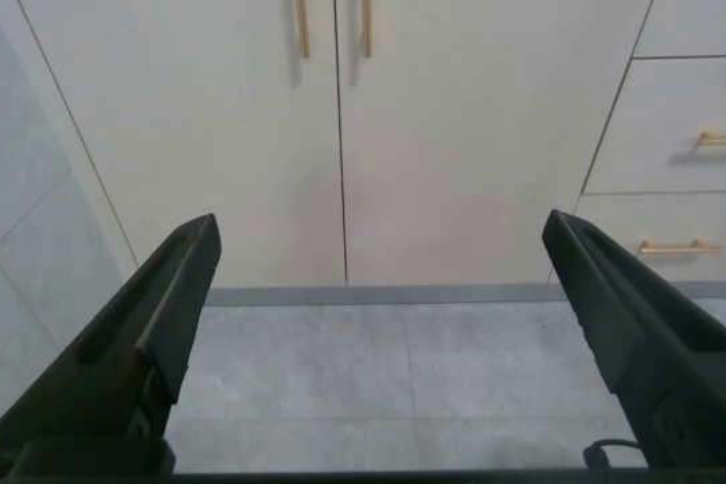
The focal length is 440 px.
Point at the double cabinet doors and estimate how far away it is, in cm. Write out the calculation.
Pixel: (327, 121)
Edge pixels: (86, 143), (596, 143)
Apparent span = 596 − 86 = 510 px
Actual span ≈ 82.1 cm
Depth = focal length × actual span / apparent span = 440 × 82.1 / 510 = 70.8 cm
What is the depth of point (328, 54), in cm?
60.8
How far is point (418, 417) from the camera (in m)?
0.848
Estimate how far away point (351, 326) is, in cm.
99.5
